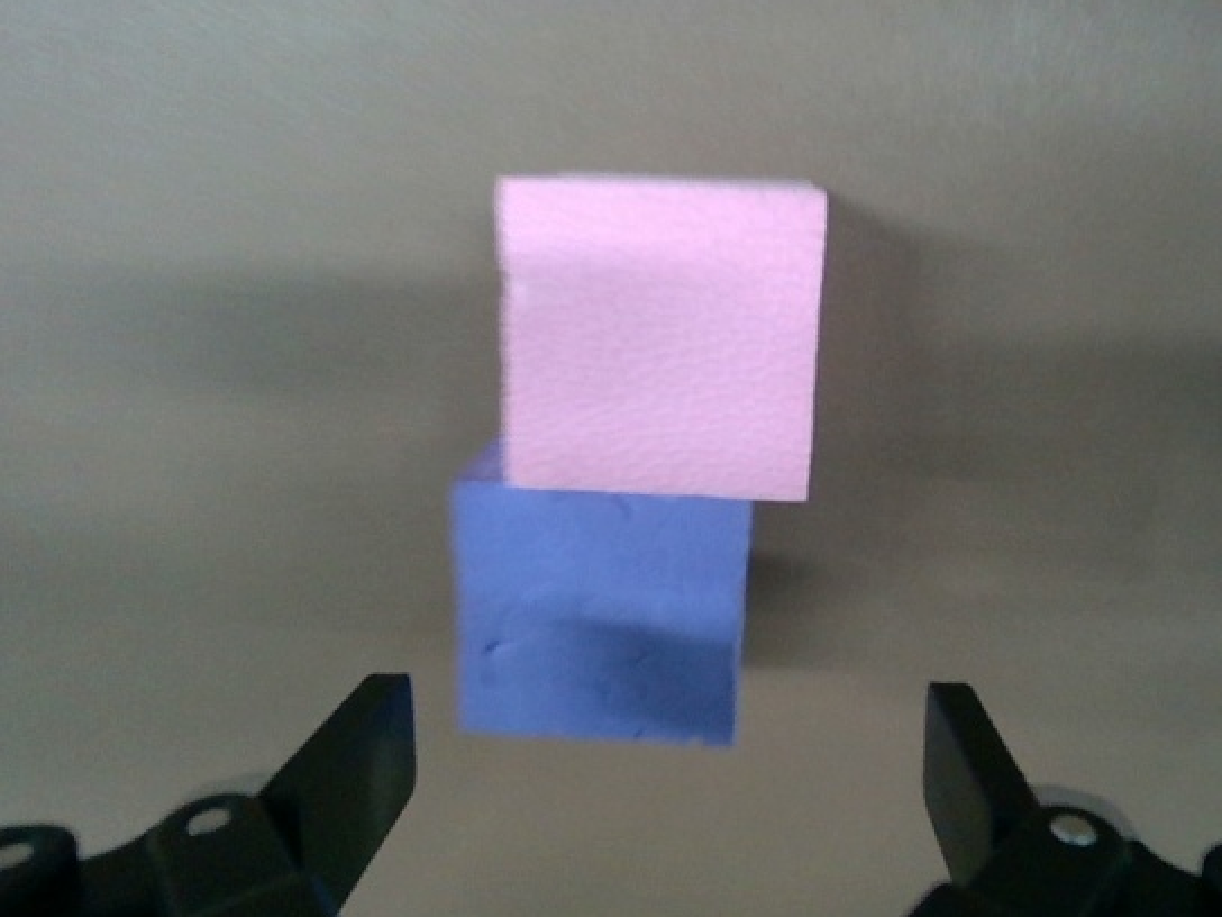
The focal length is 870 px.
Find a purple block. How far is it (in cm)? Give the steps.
Pixel: (600, 614)
Edges: (457, 586), (744, 605)
Span in the image = √((744 - 457)² + (605 - 586)²) = 288 px
Physical span ≈ 6.1 cm
Distance = focal length × physical span / span in the image = 870 × 6.1 / 288 = 18.4 cm
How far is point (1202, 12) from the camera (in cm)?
20.1
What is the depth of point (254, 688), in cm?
25.8
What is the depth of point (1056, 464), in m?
0.230
